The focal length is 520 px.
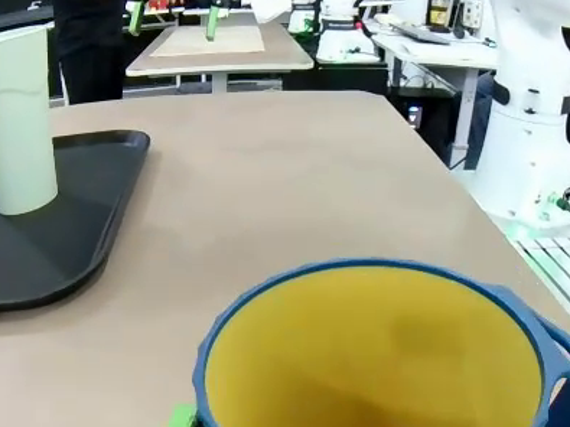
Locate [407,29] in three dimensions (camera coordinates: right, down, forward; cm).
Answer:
(51.0, -80.9, 213.8)

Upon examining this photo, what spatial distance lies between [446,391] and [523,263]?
10.63 inches

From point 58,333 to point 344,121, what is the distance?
0.47m

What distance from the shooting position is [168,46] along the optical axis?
1941 mm

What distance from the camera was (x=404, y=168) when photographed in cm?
52.2

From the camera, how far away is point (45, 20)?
4033 millimetres

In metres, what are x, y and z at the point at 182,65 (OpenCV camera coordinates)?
(-0.328, -0.466, 1.587)

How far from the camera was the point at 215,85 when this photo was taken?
164.2cm

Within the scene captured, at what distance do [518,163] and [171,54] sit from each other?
143.3 centimetres

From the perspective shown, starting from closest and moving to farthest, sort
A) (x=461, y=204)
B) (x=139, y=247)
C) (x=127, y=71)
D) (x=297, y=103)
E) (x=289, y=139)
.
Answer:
(x=139, y=247) < (x=461, y=204) < (x=289, y=139) < (x=297, y=103) < (x=127, y=71)

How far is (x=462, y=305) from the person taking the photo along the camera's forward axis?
117 millimetres

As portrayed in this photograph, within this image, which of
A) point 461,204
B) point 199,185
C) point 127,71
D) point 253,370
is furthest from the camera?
point 127,71

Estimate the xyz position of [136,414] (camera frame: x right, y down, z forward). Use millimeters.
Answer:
(-76, 97, 238)

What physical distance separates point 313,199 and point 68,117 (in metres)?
0.45

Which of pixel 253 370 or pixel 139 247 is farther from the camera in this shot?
pixel 139 247

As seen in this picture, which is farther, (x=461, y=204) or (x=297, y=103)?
(x=297, y=103)

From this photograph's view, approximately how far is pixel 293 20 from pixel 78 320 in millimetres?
2326

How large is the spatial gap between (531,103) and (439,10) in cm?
215.2

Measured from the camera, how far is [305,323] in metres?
0.13

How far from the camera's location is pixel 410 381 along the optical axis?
0.13 m

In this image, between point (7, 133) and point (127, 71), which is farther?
point (127, 71)

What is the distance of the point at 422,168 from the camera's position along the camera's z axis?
0.52 m

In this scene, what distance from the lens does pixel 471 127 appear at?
1.87m
